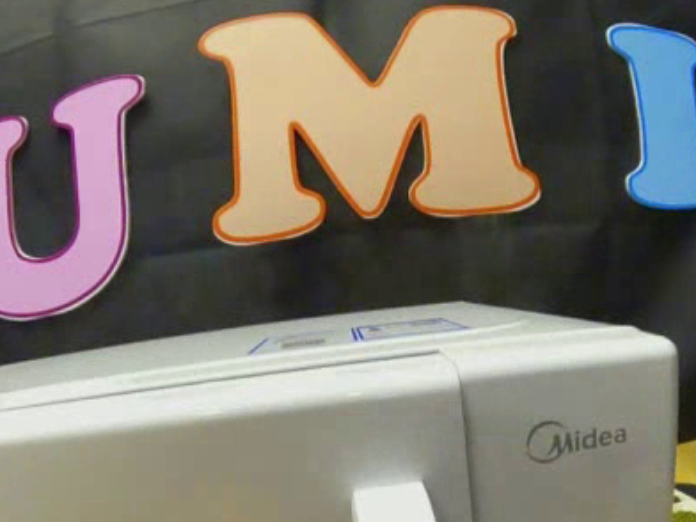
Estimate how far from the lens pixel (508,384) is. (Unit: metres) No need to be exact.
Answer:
0.14 m.
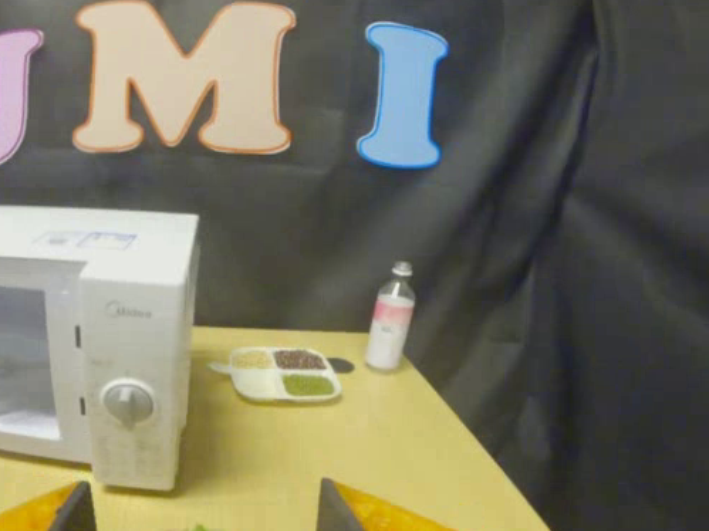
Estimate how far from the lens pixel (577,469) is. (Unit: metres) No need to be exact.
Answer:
0.77 m.
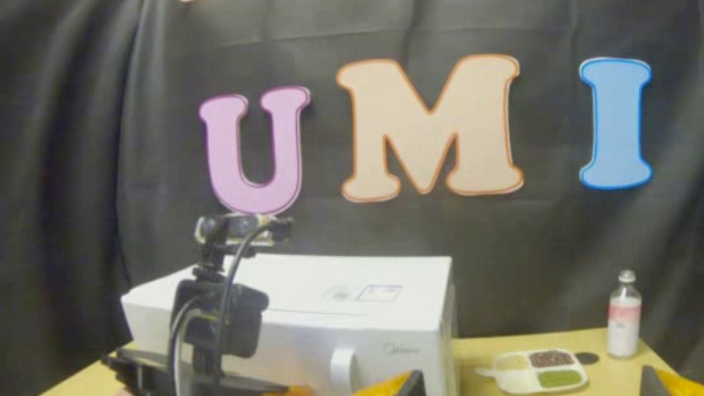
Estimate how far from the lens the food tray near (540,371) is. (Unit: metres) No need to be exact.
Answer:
0.64 m.
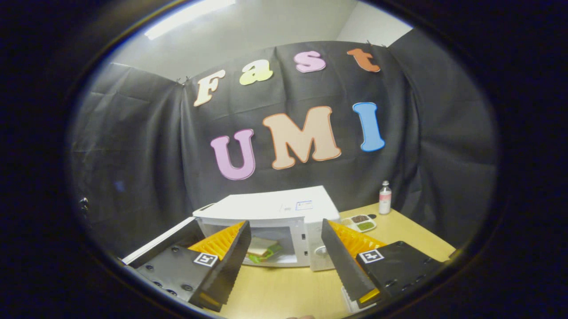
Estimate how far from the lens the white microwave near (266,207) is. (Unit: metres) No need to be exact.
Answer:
0.42 m.
